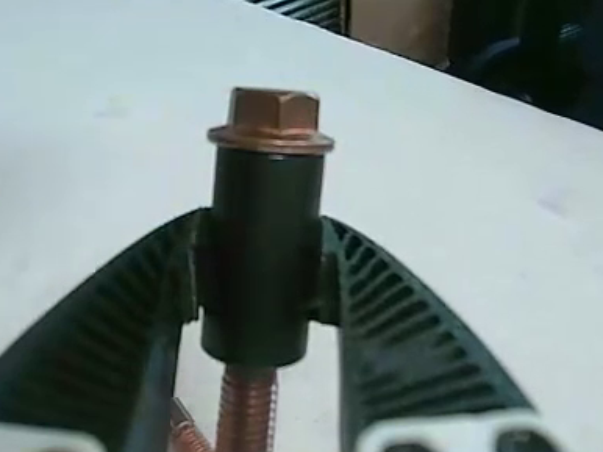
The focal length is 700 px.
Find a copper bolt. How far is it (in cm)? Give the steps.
Position in the image: (272, 121)
Edges: (269, 153), (275, 89)
Apparent size = √((275 − 269)² + (153 − 89)²) = 64 px
Physical size ≈ 1.2 cm
Distance from the camera = focal length × physical size / apparent size = 700 × 1.2 / 64 = 13.1 cm
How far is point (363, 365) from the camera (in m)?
0.092
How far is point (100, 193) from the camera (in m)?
0.365
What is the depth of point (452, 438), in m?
0.077
